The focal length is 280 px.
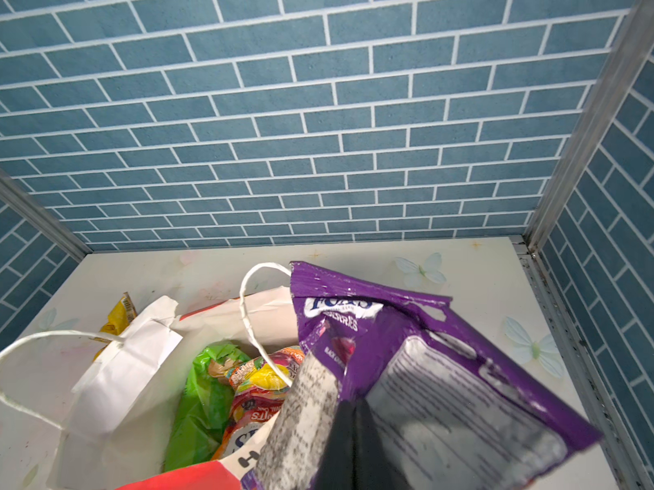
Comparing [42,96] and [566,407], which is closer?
[566,407]

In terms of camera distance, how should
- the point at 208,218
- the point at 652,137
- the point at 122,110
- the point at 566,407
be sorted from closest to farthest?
the point at 566,407, the point at 652,137, the point at 122,110, the point at 208,218

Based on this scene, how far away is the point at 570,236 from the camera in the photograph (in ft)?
1.70

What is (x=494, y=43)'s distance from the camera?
407mm

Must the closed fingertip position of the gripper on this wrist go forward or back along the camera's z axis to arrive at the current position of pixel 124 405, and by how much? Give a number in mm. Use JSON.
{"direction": "forward", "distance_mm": 208}

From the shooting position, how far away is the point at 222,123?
546 millimetres

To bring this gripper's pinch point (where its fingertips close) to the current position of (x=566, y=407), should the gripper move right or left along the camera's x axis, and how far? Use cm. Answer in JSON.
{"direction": "right", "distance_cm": 5.7}

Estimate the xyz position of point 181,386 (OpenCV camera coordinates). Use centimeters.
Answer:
(-18.1, 16.7, 35.7)

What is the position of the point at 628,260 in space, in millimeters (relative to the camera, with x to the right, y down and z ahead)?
(470, 22, 390)

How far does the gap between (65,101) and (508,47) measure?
759mm

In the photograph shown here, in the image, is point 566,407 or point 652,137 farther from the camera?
point 652,137

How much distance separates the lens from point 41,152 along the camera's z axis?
641 mm

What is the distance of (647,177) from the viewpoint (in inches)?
14.39

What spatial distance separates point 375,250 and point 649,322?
18.34 inches

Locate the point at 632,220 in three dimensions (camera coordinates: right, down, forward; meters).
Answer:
(0.468, -0.037, 0.386)

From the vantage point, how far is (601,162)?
0.44 meters

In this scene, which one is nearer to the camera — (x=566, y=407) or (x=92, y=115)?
(x=566, y=407)

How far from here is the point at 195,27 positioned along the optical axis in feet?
1.48

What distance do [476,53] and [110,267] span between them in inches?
36.63

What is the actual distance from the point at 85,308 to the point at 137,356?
52.1 centimetres

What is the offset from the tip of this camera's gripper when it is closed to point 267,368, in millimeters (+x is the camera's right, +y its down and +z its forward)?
(-79, 90, 251)

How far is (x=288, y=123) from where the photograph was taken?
0.53 metres

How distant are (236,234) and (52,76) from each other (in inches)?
15.80

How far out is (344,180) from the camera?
1.947 ft

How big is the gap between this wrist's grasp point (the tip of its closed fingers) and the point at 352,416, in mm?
12

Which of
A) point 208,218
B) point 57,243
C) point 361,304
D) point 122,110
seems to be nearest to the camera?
point 361,304
